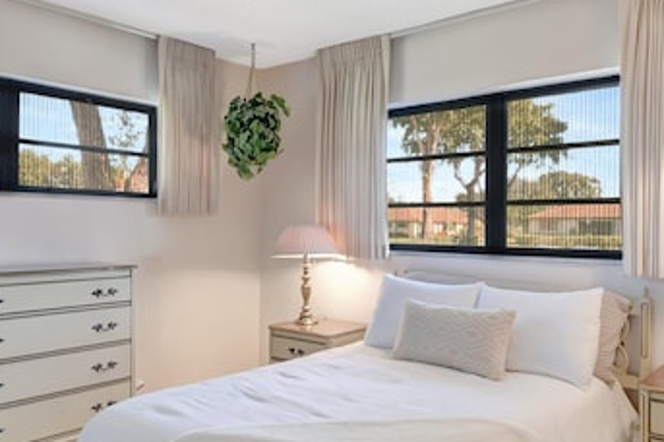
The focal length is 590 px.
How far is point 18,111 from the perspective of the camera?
363cm

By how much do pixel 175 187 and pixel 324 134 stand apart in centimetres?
111

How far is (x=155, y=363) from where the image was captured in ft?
13.8

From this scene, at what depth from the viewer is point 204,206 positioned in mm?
4395

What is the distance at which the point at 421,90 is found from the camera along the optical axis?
385cm

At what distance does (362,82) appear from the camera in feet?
13.4

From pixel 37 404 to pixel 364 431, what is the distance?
209 cm

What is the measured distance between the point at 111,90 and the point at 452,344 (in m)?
2.74

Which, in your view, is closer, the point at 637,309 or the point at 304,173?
the point at 637,309

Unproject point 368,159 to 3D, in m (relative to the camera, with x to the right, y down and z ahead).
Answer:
(0.26, -0.42, 4.05)

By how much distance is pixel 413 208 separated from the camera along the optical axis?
4.02 metres

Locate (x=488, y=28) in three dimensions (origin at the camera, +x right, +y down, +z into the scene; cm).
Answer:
(96, -117, 351)

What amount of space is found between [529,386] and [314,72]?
9.63ft

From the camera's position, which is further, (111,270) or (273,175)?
(273,175)

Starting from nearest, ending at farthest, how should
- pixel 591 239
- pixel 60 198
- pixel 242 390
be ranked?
pixel 242 390 → pixel 591 239 → pixel 60 198

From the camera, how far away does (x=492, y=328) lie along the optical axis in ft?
8.77

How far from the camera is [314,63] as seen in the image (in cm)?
453

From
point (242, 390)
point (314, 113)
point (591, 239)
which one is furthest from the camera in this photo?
point (314, 113)

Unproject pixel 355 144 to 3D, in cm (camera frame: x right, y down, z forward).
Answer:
(17, -53, 412)

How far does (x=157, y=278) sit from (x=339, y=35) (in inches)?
82.2

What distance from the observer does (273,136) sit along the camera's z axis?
4.26 metres

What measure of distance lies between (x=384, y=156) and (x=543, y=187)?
3.60 feet

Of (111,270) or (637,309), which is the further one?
(111,270)
